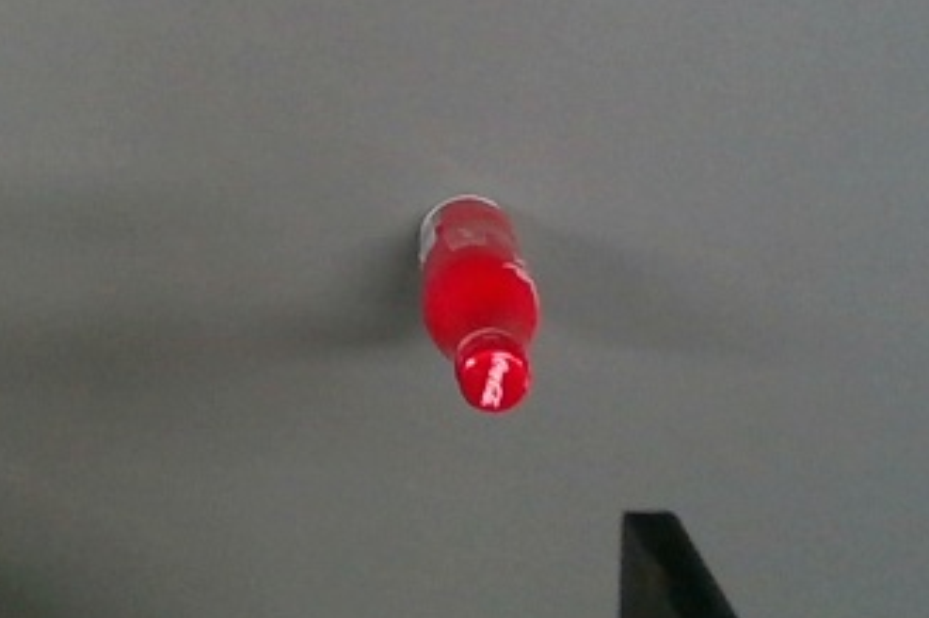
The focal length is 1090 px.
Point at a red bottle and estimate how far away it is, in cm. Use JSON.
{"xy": [481, 306], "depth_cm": 45.4}
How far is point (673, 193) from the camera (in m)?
0.59
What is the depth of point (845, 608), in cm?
64.2
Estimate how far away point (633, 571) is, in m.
0.13
